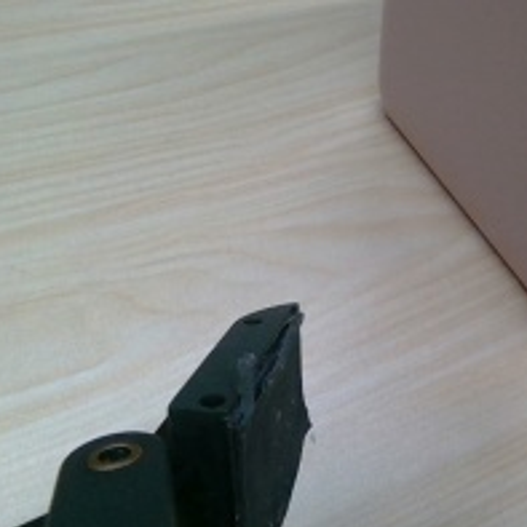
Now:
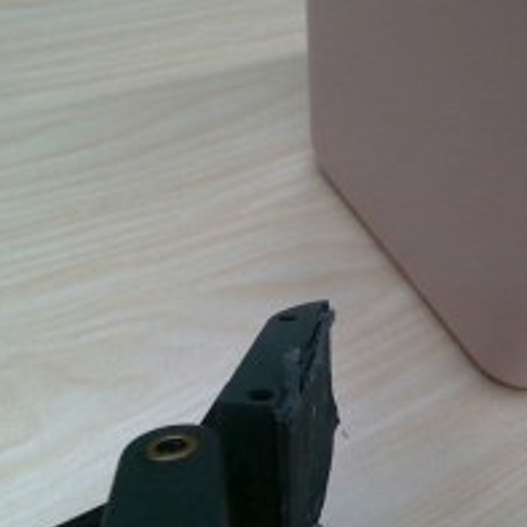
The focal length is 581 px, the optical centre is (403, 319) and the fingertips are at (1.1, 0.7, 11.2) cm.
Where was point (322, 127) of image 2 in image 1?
[389, 75]
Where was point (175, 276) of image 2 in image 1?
[241, 213]
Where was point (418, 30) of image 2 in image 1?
out of view
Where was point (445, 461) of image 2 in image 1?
[515, 409]
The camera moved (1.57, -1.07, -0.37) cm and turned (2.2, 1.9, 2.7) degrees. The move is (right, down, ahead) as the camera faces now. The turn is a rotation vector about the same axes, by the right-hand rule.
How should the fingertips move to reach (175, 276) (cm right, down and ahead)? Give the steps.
Same point in image 1: (241, 213)
Lens distortion: small
Without the rotation = (241, 213) rotated by (-2.2, -1.9, -2.7) degrees = (217, 243)
Disparity in x = 217 − 175 = 42 px
Pixels from centre = 217 − 403 = -186 px
Depth = (focal length × move right − pixels from centre × move ahead) / disparity = (581 × 1.57 − (-186) × (-0.37)) / 42 = (912.17 − 68.82) / 42 = 843.35 / 42 = 20.1 cm
Right of the camera = (x − centre x) × depth / focal length = (175 − 403) × 20.1 / 581 = -7.9 cm
Down from the camera = (y − centre y) × depth / focal length = (276 − 319) × 20.1 / 581 = -1.5 cm
Offset = (right, down, depth) − fingertips = (-7.9, -1.5, 20.1) − (1.1, 0.7, 11.2) = (-9.0, -2.2, 8.9) cm
Would closing now pinch that exact spot? no
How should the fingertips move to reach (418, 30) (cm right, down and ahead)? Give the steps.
Same point in image 1: out of view, so can't triangulate
Estimated depth ≈ 14.3 cm
Right of the camera = (x − centre x) × depth / focal length = (418 − 403) × 14.3 / 581 = 0.4 cm
Down from the camera = (y − centre y) × depth / focal length = (30 − 319) × 14.3 / 581 = -7.1 cm
Offset = (right, down, depth) − fingertips = (0.4, -7.1, 14.3) − (1.1, 0.7, 11.2) = (-0.7, -7.8, 3.1) cm
Would closing now pinch that exact spot? no
